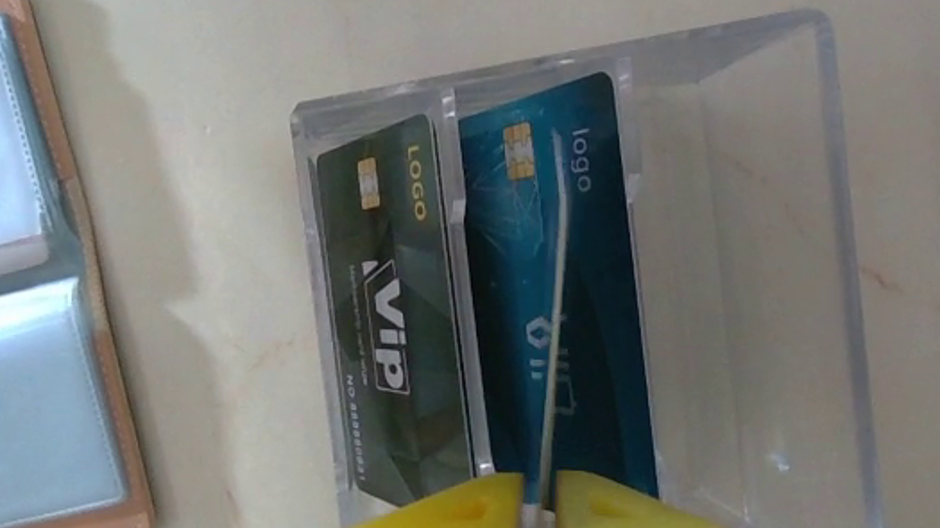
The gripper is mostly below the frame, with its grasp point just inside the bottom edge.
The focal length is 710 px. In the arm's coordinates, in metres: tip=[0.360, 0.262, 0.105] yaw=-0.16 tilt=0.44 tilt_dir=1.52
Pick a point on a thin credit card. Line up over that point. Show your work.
Thin credit card: pixel (541, 340)
Spot straight below the gripper: (550, 420)
Gap right in the picture ≈ -0.003 m
Gap up in the picture ≈ 0.016 m
Picture right, in the arm's axes = (cos(yaw), sin(yaw)) = (cos(-0.16), sin(-0.16)) = (0.987, -0.159)
Picture up, in the arm's axes = (-sin(yaw), cos(yaw)) = (0.159, 0.987)
Move = gap right × picture right + gap up × picture up = -0.003 × (0.987, -0.159) + 0.016 × (0.159, 0.987) = (0.000, 0.016) m
New position = tip + move = (0.360, 0.262) + (0.000, 0.016) = (0.360, 0.278) m
Distance to move = √(0.000² + 0.016²) = 0.016 m
Already lined up (within 0.02 m)? 0.016 < 0.02, so yes
